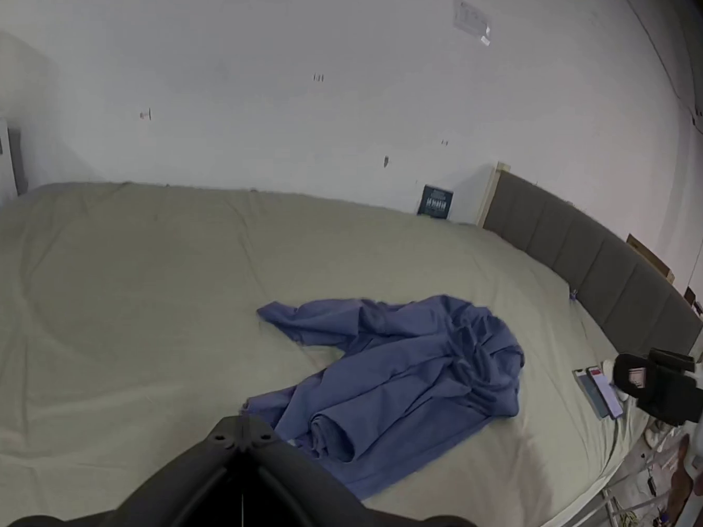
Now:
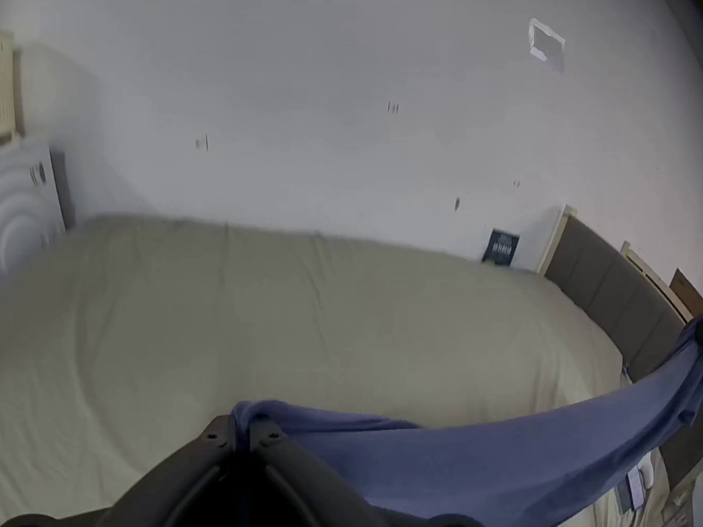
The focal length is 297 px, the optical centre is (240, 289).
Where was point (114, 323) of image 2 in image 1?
[56, 256]
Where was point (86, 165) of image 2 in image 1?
[40, 140]
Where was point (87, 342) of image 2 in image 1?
[29, 271]
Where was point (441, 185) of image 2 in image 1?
[370, 142]
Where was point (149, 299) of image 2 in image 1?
[91, 240]
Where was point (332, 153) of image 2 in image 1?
[265, 116]
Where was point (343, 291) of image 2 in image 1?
[277, 230]
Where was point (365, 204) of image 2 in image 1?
[299, 161]
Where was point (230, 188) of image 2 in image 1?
[171, 152]
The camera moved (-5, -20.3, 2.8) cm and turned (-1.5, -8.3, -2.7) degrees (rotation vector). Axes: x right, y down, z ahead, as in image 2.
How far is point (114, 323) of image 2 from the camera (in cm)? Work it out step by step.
In image 1: (56, 256)
Lens distortion: too large to triangulate
Depth ≈ 68.7 cm
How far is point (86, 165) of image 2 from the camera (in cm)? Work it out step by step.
In image 1: (40, 140)
Lens distortion: too large to triangulate
Depth ≈ 107.5 cm
